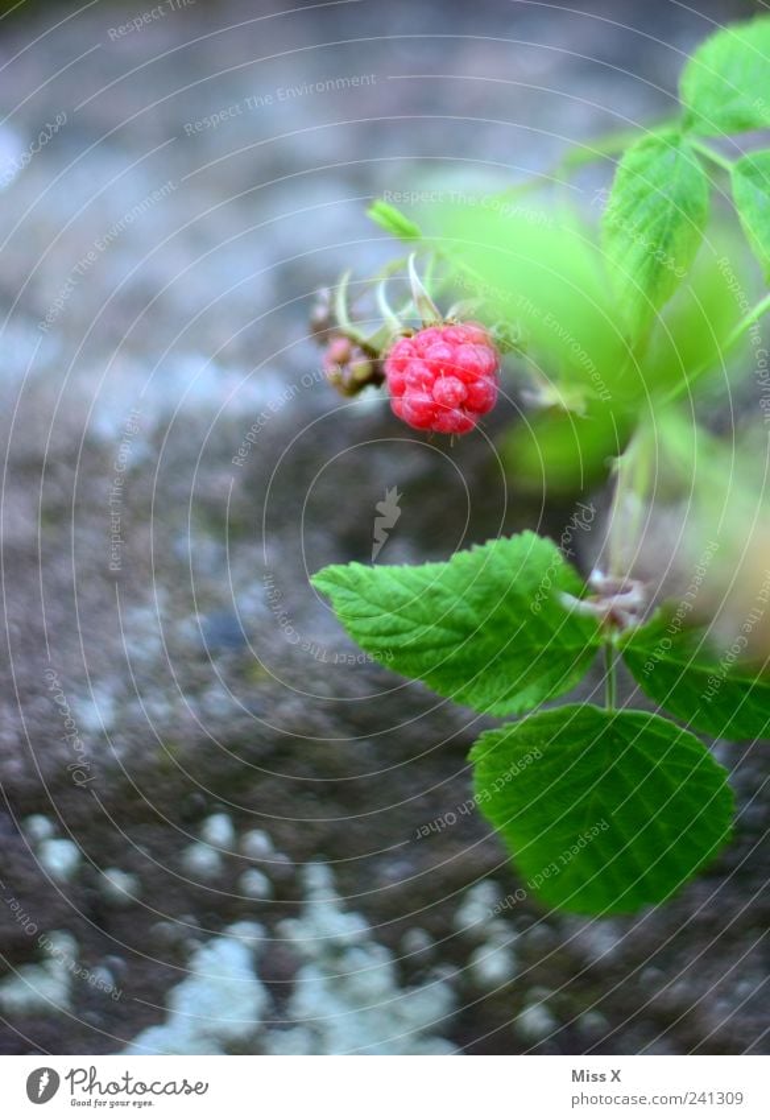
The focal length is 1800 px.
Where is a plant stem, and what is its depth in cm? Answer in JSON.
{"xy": [609, 677], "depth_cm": 24.4}
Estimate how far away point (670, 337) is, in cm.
24.7
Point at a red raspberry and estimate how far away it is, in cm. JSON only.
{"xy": [443, 377], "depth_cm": 23.7}
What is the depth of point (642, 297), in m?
0.239
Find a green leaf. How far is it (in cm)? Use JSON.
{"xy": [471, 623], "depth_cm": 23.5}
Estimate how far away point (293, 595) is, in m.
0.264
